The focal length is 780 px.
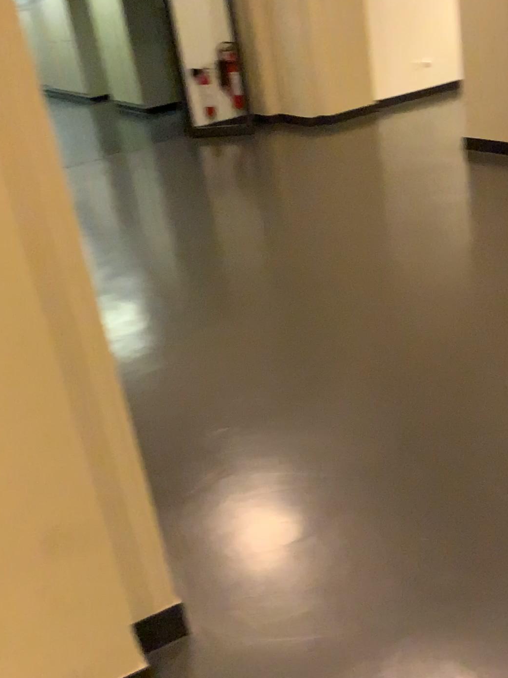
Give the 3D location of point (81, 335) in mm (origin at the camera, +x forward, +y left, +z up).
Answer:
(1544, 345, 6)

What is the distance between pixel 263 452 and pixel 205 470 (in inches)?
7.9

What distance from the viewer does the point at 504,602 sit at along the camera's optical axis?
182cm

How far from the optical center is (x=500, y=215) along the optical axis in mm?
4372

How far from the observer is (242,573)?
6.75 ft

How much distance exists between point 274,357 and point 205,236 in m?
1.85

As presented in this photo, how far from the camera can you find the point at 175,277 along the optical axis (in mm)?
4277

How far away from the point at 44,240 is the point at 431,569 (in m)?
1.23

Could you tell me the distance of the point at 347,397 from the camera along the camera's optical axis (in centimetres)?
281

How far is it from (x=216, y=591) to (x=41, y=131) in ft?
4.02

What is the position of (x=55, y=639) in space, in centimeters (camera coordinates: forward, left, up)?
(158, 40, -60)

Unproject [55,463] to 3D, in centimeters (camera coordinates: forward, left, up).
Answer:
(146, 37, -23)

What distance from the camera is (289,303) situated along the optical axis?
3.70 metres

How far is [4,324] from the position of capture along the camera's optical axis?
4.39 feet

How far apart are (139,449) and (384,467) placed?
86cm

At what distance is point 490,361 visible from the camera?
2.87 m

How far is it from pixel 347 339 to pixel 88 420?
5.88 feet

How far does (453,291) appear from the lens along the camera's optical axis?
138 inches
